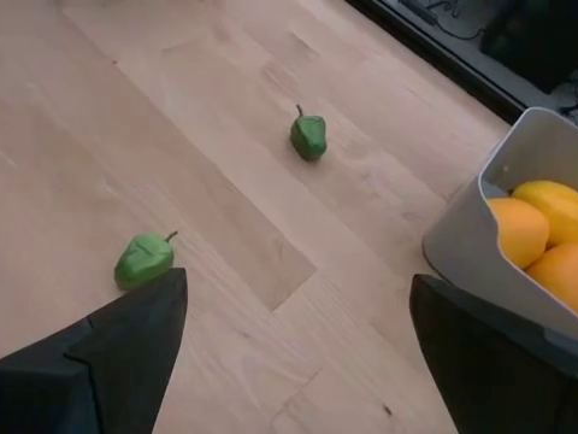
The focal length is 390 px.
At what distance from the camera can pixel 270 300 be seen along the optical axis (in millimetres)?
263

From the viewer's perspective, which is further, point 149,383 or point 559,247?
point 559,247

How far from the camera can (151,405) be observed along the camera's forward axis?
81 mm

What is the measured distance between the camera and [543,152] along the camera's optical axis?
0.334 meters

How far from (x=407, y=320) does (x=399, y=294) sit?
0.062 ft

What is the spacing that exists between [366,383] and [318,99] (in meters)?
0.257

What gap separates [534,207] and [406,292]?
114 mm

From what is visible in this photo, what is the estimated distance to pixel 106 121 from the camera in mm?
305

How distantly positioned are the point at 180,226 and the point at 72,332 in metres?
0.213

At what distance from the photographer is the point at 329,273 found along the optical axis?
0.934 feet

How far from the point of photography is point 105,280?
0.791 ft

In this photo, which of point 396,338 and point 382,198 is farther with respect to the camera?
point 382,198

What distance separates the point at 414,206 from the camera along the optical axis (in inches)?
13.38

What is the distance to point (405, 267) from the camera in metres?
0.305

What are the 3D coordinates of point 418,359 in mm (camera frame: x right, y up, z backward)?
(87, -97, -268)

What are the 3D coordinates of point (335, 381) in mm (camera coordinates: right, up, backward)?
(29, -103, -246)

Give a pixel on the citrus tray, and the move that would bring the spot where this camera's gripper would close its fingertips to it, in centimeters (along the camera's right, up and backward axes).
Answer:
[482, 229], offset (12.0, 1.1, -14.9)
